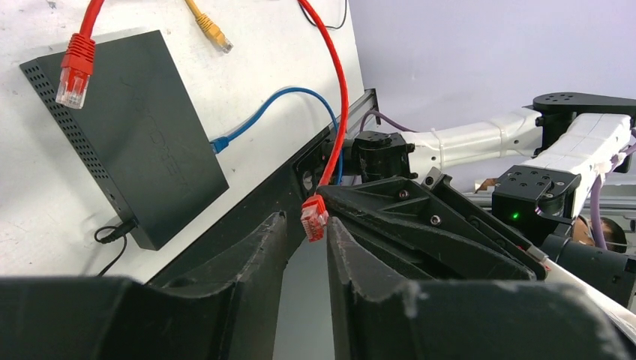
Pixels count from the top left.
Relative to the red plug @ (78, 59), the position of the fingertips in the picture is lower.
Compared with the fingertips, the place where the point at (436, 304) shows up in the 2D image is lower.
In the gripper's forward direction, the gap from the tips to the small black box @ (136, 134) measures 10.7 cm.
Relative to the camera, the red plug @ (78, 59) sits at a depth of 19.3 cm.
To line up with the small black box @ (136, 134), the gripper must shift left.
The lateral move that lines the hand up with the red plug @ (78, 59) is 13.9 cm left.
